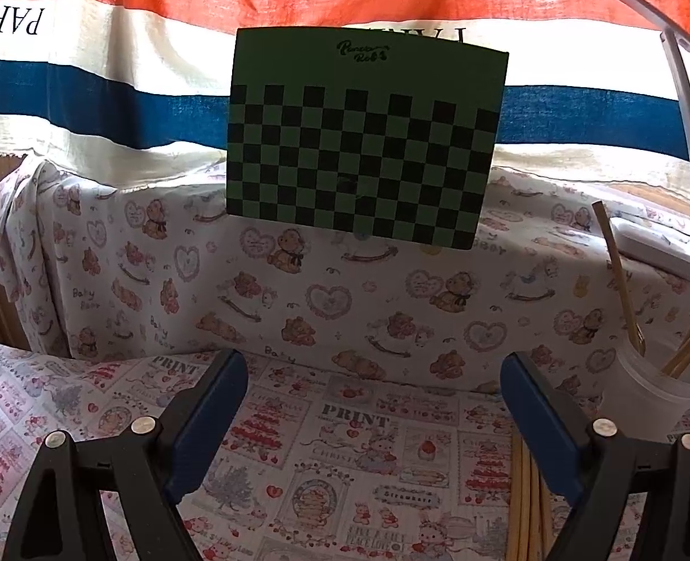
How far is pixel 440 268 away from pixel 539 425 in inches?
7.26

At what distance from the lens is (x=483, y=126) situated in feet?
0.601

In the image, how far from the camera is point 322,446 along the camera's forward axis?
23.9cm

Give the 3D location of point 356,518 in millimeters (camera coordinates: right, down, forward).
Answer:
(4, 152, 186)

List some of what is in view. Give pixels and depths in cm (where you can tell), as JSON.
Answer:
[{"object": "green checkered box", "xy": [364, 139], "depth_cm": 20.0}, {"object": "translucent white cup", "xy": [656, 389], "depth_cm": 16.5}, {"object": "white desk lamp", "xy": [688, 104]}]

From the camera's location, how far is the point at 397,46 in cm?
16.9

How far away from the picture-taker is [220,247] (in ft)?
0.894

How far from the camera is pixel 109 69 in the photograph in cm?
23.8

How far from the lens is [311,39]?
175mm

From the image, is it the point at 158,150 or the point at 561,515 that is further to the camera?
the point at 158,150

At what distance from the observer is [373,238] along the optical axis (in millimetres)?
251

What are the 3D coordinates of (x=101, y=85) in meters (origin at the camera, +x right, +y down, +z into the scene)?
(-0.241, -0.180, 0.238)

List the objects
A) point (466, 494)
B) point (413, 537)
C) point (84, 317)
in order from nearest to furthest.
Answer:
point (413, 537), point (466, 494), point (84, 317)

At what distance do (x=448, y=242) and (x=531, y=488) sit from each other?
7.68 inches

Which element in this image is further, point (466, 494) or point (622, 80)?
point (622, 80)

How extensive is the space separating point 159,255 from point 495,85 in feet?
1.005

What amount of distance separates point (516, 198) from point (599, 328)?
157mm

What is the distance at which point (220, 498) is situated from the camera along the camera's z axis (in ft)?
0.610
